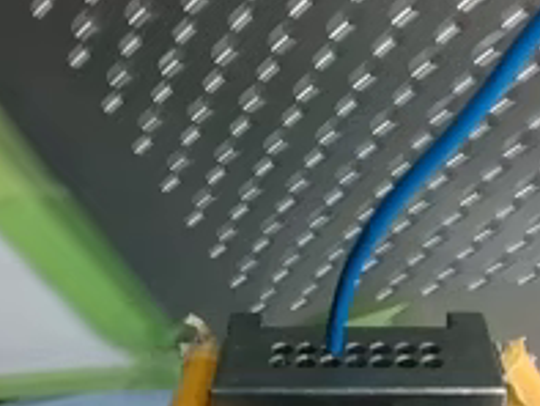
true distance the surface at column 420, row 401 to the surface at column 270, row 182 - 19.8 centimeters.
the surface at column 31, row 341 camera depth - 43.5 centimeters.
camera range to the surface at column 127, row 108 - 30.1 centimeters.
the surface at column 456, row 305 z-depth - 34.7 centimeters.
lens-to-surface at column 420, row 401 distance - 12.0 centimeters.
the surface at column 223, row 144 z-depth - 30.5 centimeters.
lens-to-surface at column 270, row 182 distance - 31.4 centimeters.
